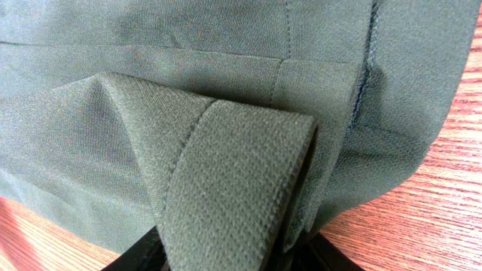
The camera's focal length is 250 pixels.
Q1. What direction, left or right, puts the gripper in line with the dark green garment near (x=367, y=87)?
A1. Confirmed: right.

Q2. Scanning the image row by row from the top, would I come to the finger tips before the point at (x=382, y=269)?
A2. Yes.

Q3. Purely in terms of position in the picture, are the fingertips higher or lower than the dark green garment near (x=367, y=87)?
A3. The fingertips are lower in the picture.

